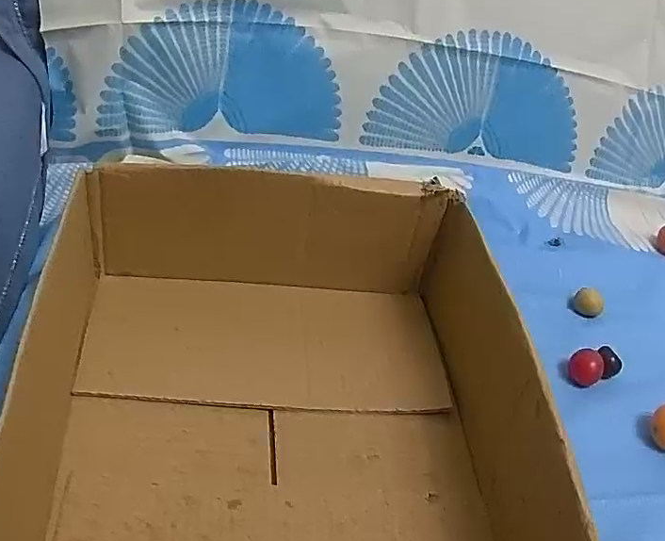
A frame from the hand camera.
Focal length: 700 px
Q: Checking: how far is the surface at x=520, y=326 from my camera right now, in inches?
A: approximately 16.1 in
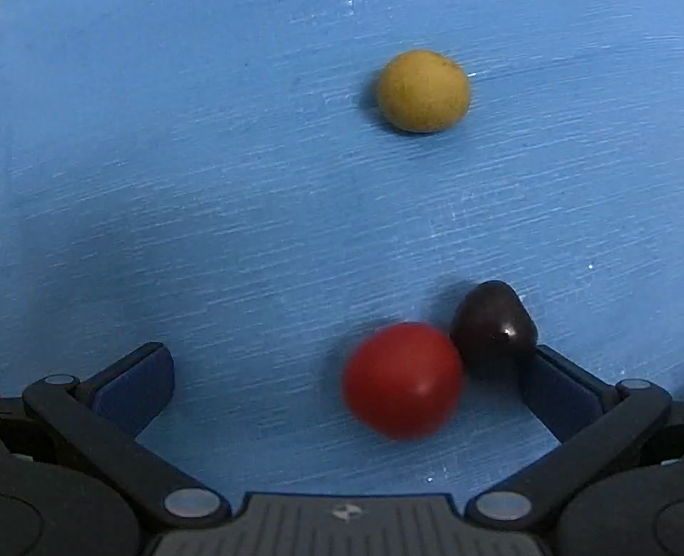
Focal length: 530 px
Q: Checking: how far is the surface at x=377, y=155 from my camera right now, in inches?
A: approximately 6.4 in
